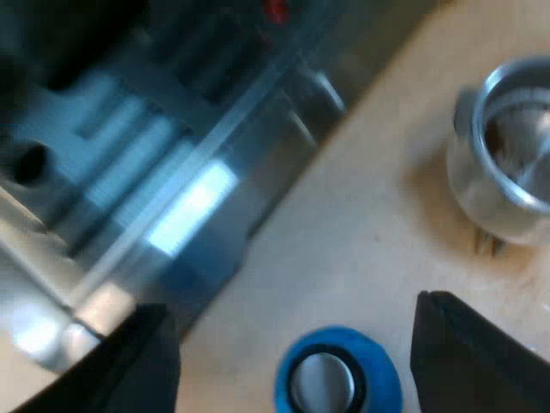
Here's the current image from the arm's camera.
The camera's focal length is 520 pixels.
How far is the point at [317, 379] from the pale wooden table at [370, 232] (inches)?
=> 3.9 inches
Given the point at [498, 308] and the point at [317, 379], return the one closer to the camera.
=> the point at [317, 379]
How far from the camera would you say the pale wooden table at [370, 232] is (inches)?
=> 9.3 inches
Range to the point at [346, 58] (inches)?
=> 8.3 inches
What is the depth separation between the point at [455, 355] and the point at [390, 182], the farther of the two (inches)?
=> 5.8 inches
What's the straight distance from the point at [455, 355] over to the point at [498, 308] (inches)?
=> 5.3 inches
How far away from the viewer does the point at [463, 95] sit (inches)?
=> 6.9 inches
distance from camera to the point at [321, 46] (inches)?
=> 8.1 inches
